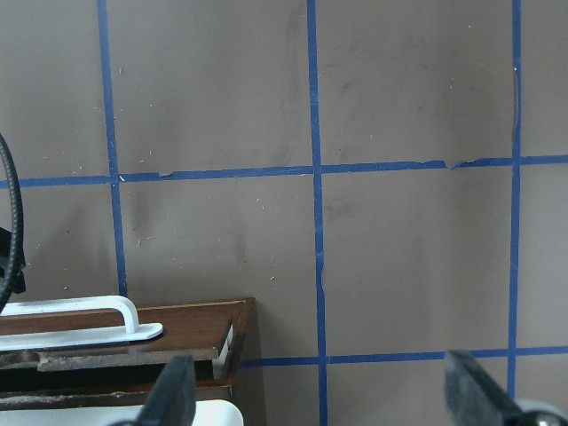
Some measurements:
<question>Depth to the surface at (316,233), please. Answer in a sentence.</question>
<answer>The surface at (316,233) lies at roughly 505 mm from the camera.</answer>
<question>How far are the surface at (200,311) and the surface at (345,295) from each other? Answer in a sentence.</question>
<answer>Taking depth into account, the surface at (200,311) and the surface at (345,295) are 178 mm apart.</answer>
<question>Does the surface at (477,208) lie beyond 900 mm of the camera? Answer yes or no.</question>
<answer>No</answer>
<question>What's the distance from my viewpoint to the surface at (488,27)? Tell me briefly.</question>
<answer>The camera depth at the surface at (488,27) is 479 mm.</answer>
